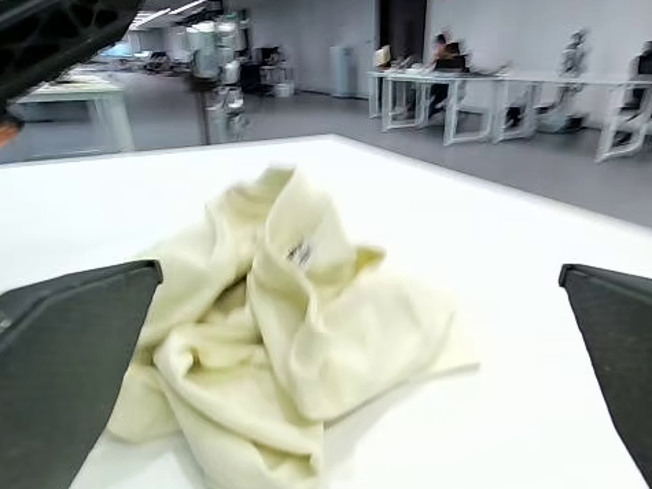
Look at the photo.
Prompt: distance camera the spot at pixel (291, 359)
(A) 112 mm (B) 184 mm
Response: B

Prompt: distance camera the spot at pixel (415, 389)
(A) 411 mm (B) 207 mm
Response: B

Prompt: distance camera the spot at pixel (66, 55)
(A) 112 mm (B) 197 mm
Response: B

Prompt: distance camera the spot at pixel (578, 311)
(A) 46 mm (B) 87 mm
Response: B

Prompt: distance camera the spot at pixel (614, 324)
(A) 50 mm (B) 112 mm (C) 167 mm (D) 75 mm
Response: D

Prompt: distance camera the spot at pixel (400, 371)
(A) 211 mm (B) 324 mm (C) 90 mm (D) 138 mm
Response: A

